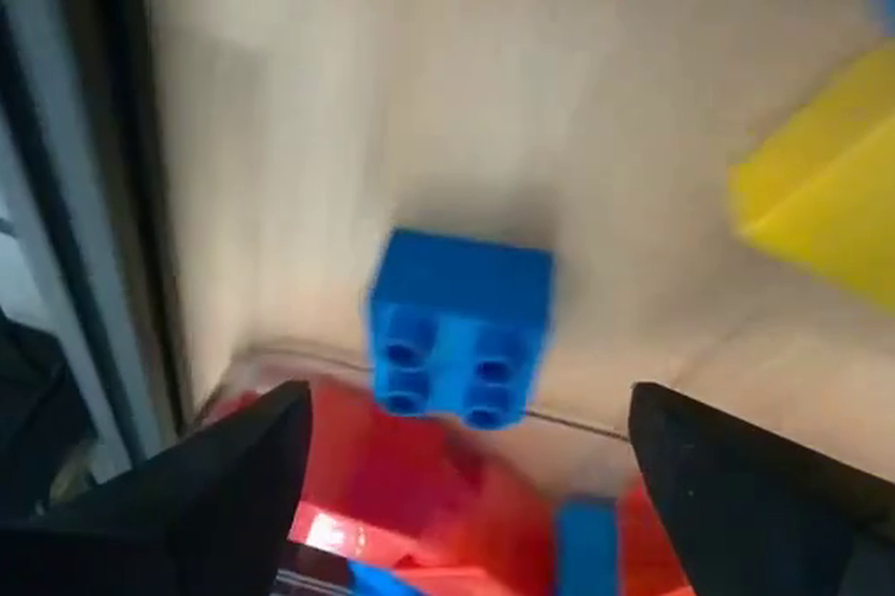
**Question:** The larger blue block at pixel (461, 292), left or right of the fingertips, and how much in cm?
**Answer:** 0.3 centimeters to the left

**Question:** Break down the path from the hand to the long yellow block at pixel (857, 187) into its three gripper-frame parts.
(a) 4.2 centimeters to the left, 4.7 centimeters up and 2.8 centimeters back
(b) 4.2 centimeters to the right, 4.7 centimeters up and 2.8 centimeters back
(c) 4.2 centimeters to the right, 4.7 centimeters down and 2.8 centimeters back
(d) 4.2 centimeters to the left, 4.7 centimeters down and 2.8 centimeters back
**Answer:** b

